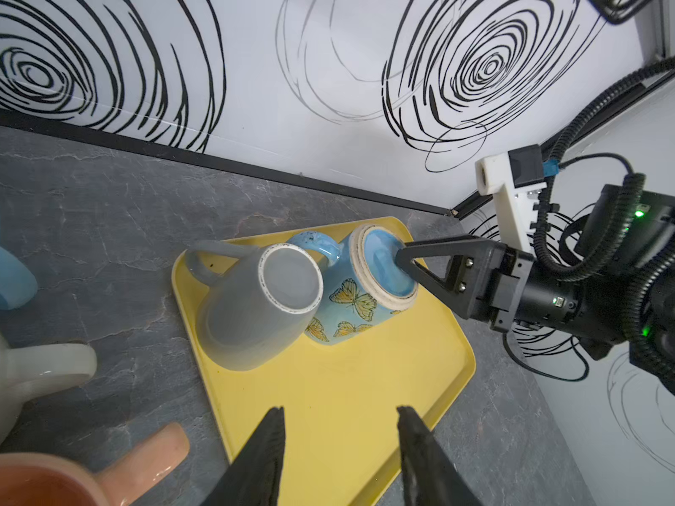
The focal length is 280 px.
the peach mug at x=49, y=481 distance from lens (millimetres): 113
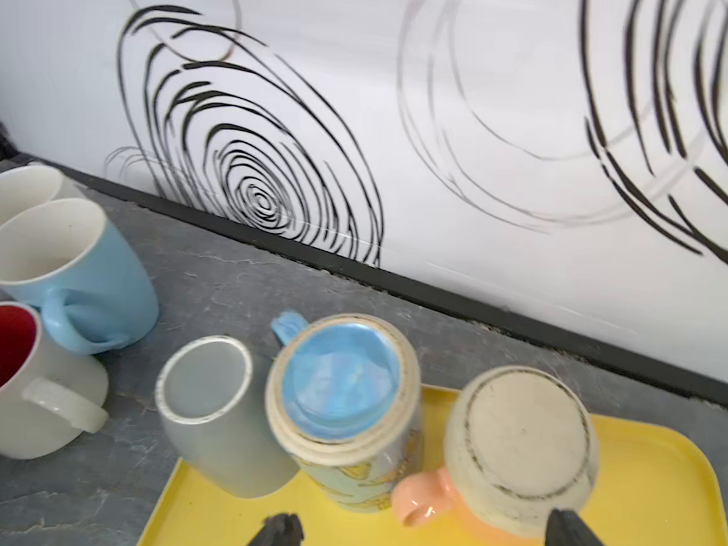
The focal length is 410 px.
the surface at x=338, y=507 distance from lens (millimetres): 285
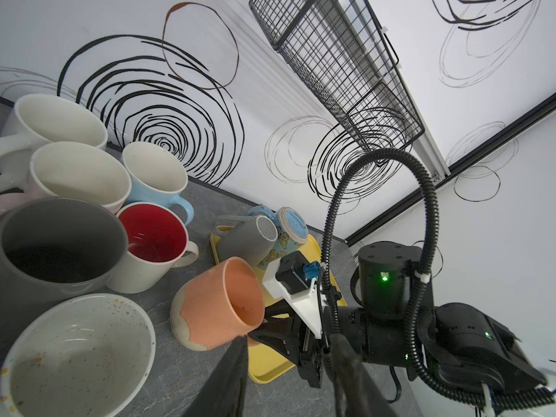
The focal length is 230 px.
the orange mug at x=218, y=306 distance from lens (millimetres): 259
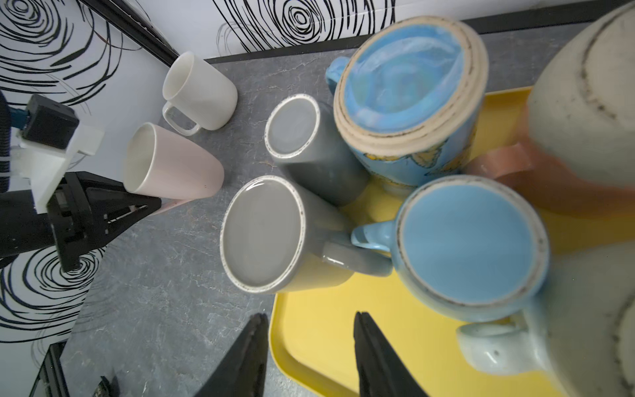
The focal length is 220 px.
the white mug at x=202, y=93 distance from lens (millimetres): 348
